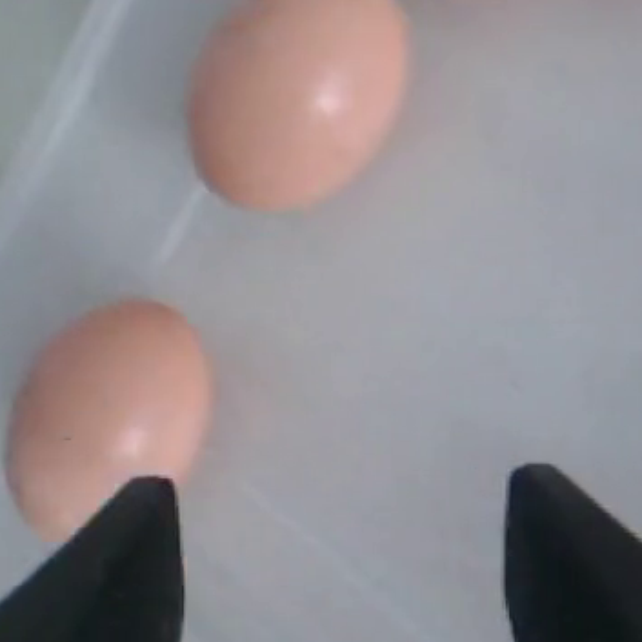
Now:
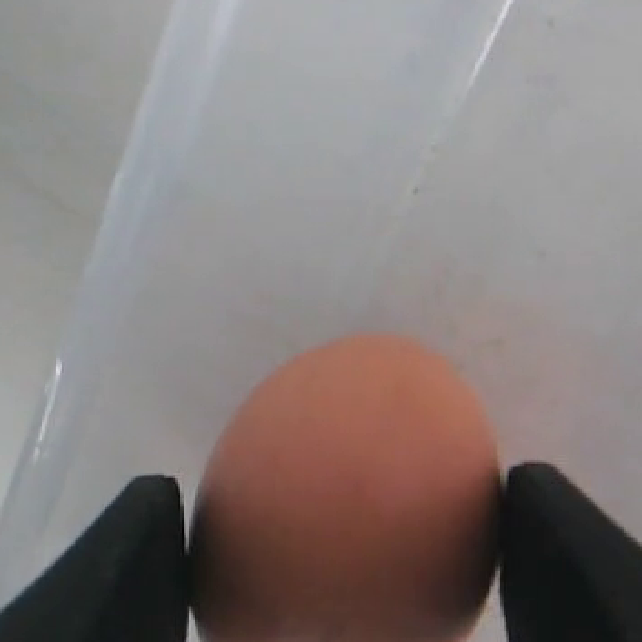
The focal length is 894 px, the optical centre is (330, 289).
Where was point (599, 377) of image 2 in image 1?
[262, 306]
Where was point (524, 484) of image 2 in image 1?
on the gripper
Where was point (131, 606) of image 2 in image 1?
on the gripper
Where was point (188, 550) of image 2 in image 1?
on the gripper
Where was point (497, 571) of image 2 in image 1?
on the gripper
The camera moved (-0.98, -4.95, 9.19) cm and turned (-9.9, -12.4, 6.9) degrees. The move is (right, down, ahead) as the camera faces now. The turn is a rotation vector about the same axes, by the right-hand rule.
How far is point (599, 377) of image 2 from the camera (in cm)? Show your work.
Same point in image 1: (262, 306)
Lens distortion: small
Without the rotation = (262, 306) rotated by (9.9, 12.4, -6.9) degrees = (450, 146)
Shift in y = 146 - 377 = -231 px
Pixels from centre = 146 - 289 = -143 px
Depth = (focal length * move down - pixels from centre * move ahead) / shift = (894 * (-4.95) - (-143) * 9.19) / (-231) = (-4425.3 - (-1314.17)) / (-231) = -3111.13 / (-231) = 13.5 cm
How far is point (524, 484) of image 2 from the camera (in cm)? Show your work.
Same point in image 1: it moves with the camera, so can't triangulate
Depth ≈ 10.9 cm
